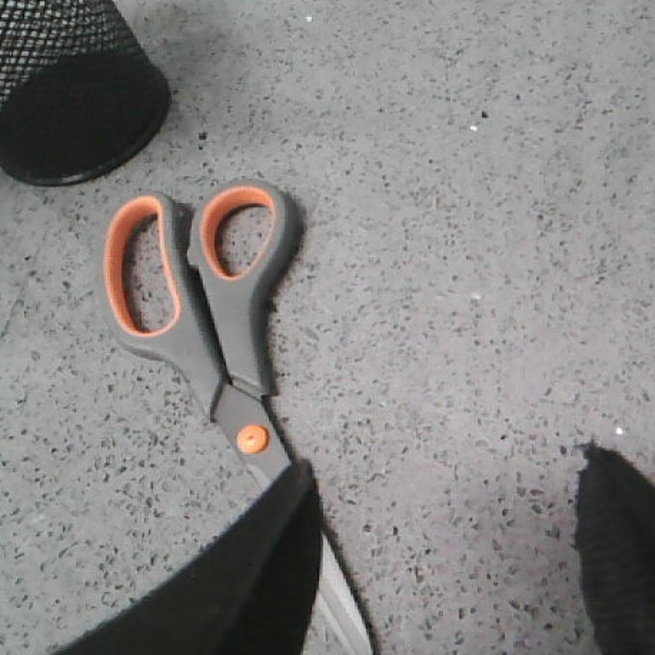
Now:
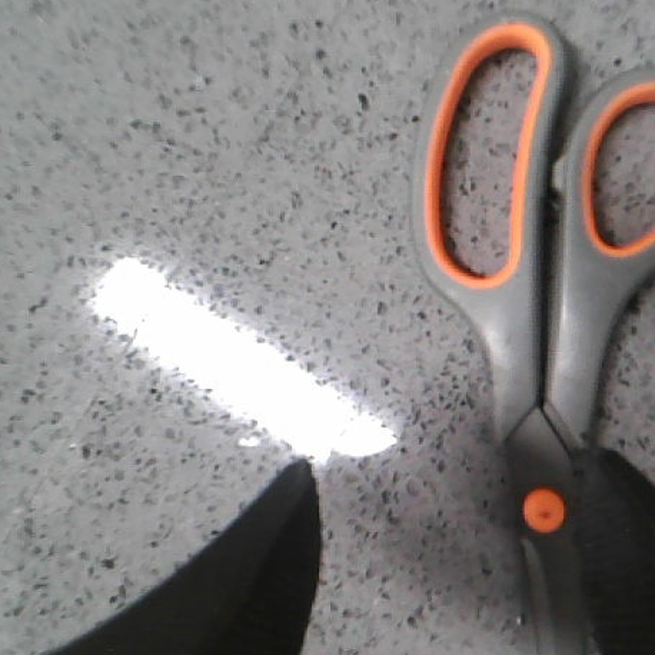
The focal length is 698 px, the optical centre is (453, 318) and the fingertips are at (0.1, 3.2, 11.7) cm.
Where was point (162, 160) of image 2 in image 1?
out of view
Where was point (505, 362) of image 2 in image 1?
[191, 365]
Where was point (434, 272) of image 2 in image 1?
[129, 339]
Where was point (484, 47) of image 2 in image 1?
[125, 218]
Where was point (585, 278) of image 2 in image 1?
[224, 297]
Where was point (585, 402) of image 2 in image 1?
[255, 365]
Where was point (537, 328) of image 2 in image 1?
[209, 340]
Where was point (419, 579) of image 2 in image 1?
[191, 543]
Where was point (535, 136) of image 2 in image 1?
[166, 242]
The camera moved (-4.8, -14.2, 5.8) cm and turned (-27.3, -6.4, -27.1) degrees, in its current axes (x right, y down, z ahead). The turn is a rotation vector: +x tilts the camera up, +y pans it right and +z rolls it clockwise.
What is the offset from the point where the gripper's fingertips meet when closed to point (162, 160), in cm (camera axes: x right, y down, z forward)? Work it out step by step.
In image 1: out of view, so can't triangulate
Depth ~ 18.8 cm
Right of the camera = (x - centre x) * depth / focal length = (162 - 453) * 18.8 / 698 = -7.8 cm
Down from the camera = (y - centre y) * depth / focal length = (160 - 318) * 18.8 / 698 = -4.3 cm
Offset = (right, down, depth) - fingertips = (-7.8, -4.3, 18.8) - (0.1, 3.2, 11.7) = (-7.9, -7.5, 7.1) cm
Would closing now pinch that exact spot? no
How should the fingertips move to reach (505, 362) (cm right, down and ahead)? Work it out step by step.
In image 1: (191, 365)
Lens distortion: small
Without the rotation = (191, 365) rotated by (27.3, 6.4, 27.1) degrees = (339, -91)
Parallax in y = -91 - 362 = -453 px
Pixels from centre = -91 - 318 = -409 px
Depth = (focal length * move down - pixels from centre * move ahead) / parallax = (698 * (-14.2) - (-409) * 5.8) / (-453) = (-9911.6 - (-2372.2)) / (-453) = -7539.4 / (-453) = 16.6 cm
Right of the camera = (x - centre x) * depth / focal length = (505 - 453) * 16.6 / 698 = 1.2 cm
Down from the camera = (y - centre y) * depth / focal length = (362 - 318) * 16.6 / 698 = 1.0 cm
Offset = (right, down, depth) - fingertips = (1.2, 1.0, 16.6) - (0.1, 3.2, 11.7) = (1.1, -2.2, 4.9) cm
Would closing now pinch that exact spot? no
